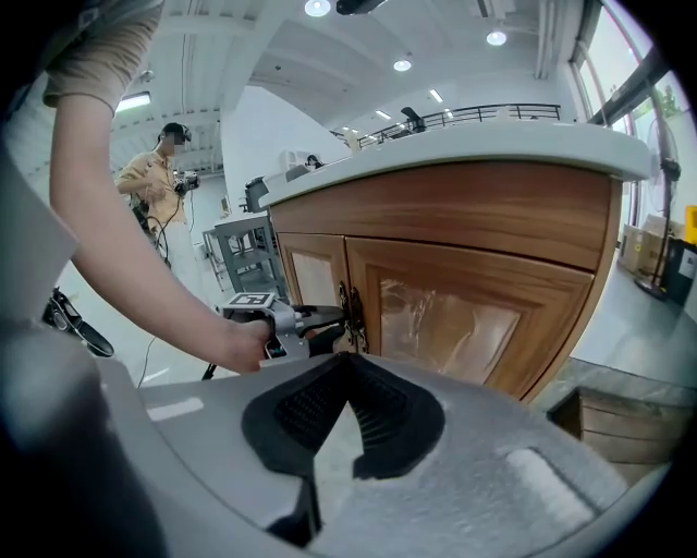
Of the point at column 249, row 177 and the point at column 466, row 377, the more distant from the viewpoint is the point at column 249, row 177.
Of the point at column 346, row 306 and the point at column 222, row 239, the more distant from the viewpoint is the point at column 222, row 239.
Of the point at column 468, row 274 and the point at column 309, row 306, the more distant from the viewpoint is the point at column 309, row 306.
From the lens, the point at column 404, row 270 is about 185 millimeters away.
